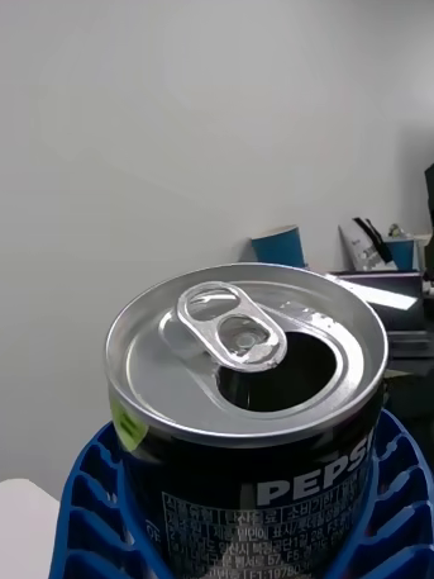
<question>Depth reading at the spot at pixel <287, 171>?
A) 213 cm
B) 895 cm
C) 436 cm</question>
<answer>A</answer>
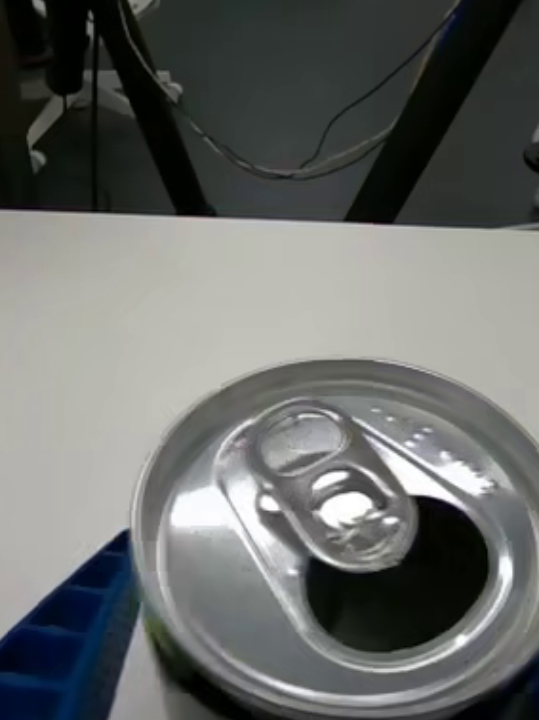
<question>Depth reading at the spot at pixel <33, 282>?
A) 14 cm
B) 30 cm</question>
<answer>B</answer>
